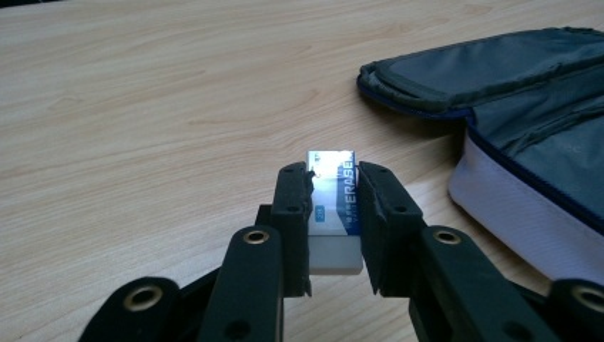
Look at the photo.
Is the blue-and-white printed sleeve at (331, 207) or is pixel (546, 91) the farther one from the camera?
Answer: Pixel (546, 91)
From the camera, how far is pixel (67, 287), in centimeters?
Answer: 14.3 cm
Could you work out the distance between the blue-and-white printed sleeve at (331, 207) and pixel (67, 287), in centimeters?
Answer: 13.6 cm
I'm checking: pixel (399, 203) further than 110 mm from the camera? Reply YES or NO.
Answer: NO
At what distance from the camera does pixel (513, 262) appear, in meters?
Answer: 0.160 m
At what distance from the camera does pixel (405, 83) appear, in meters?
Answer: 0.208 m
